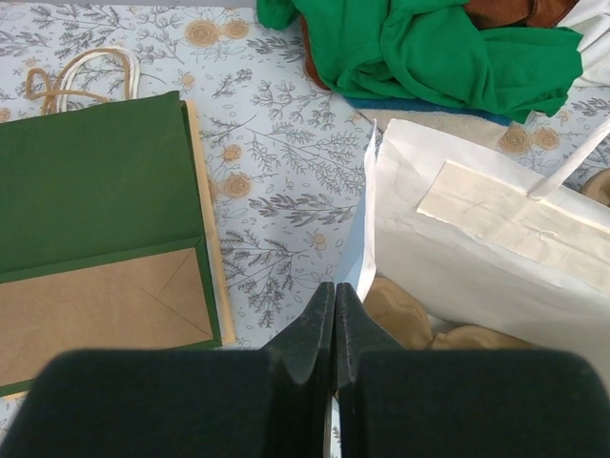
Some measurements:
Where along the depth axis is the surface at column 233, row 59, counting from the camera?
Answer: Roughly 49.1 cm from the viewpoint.
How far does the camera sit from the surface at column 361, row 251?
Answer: Its depth is about 15.9 cm.
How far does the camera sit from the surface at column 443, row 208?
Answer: 19.6 cm from the camera.
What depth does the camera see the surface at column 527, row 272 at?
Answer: About 21.0 cm from the camera.
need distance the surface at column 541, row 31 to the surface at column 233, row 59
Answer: My estimate is 33.5 cm.
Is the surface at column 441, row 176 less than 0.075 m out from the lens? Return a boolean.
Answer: false
